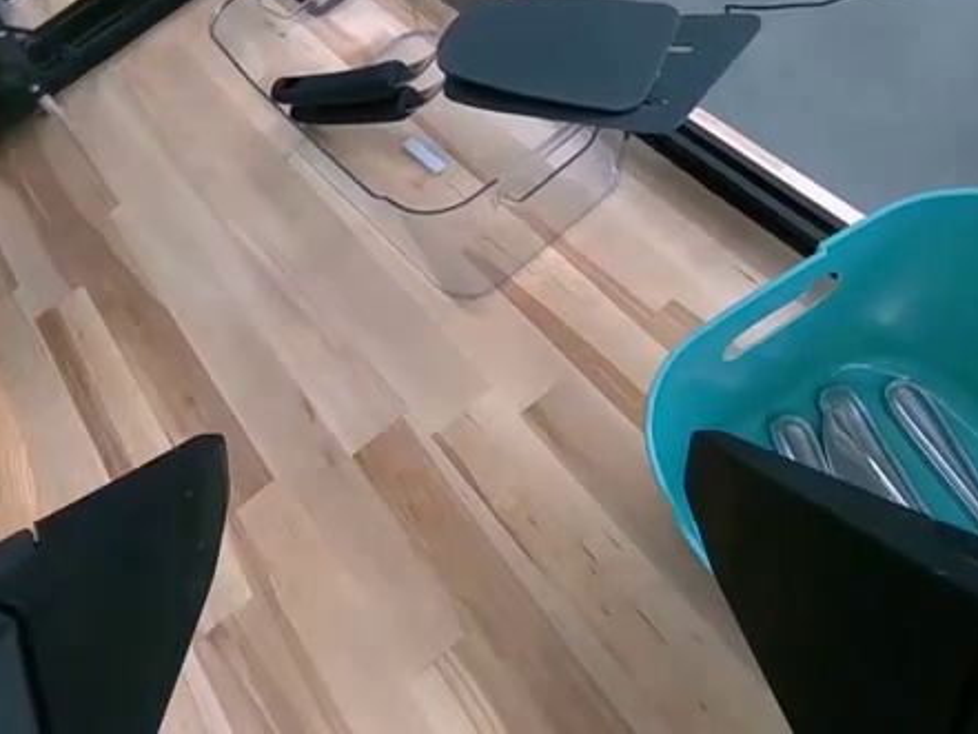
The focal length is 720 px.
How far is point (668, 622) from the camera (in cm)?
34.6
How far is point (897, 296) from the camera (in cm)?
32.9
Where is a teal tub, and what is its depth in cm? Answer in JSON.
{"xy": [832, 358], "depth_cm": 36.3}
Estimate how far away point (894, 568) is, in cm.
6.8
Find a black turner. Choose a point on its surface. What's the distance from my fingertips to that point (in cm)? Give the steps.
Where the fingertips would meet: pixel (470, 456), depth ≈ 10.9 cm
Black turner: pixel (568, 58), depth ≈ 37.3 cm
Ahead = object depth - fingertip depth = 37.3 - 10.9 = 26.4 cm
Right of the fingertips ≈ 7.7 cm
Down from the fingertips ≈ -16.2 cm
Straight-line distance = √(ahead² + right² + down²) = √(26.4² + 7.7² + (-16.2)²) = 31.9 cm
